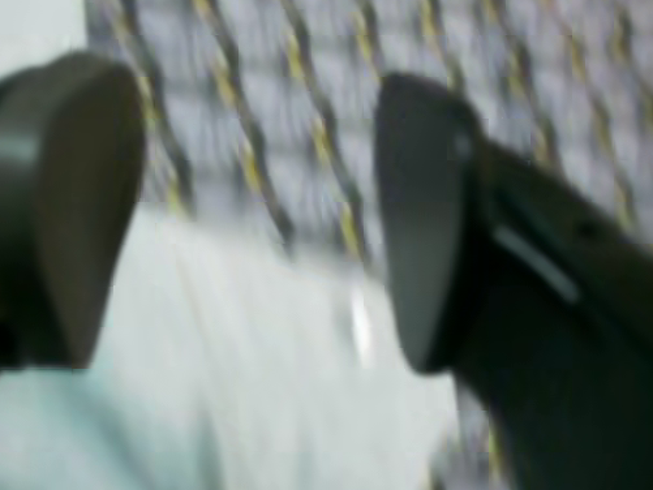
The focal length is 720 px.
| estimated 3D distance, the spot at pixel column 108, row 24 to the spot at pixel column 42, row 319 | 149 mm |
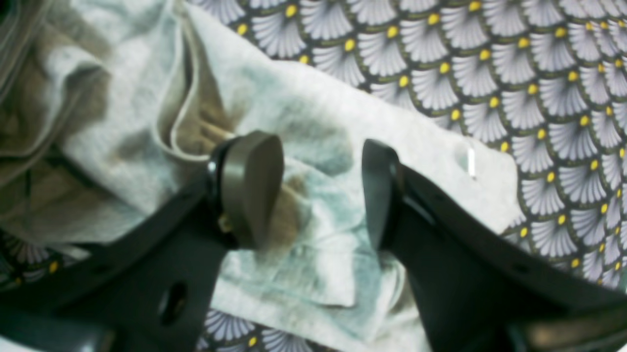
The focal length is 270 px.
| estimated 3D distance, the spot at pixel column 89, row 243 to the spot at pixel column 50, row 230 | 19 mm |
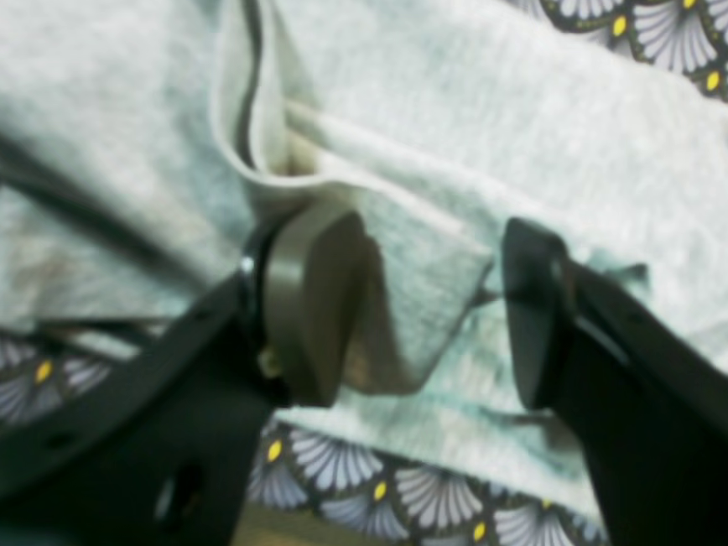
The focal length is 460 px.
| estimated 3D distance, the spot at pixel column 295, row 434 to the spot at pixel column 446, row 199 | 93 mm |
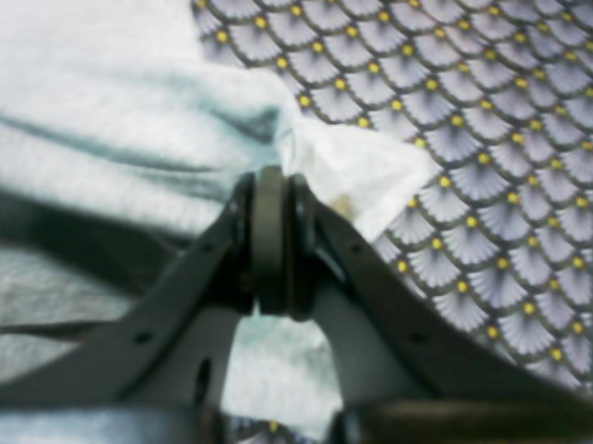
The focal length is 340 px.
| estimated 3D distance, the spot at pixel column 172, row 29 to the spot at pixel column 553, row 152 | 255 mm |
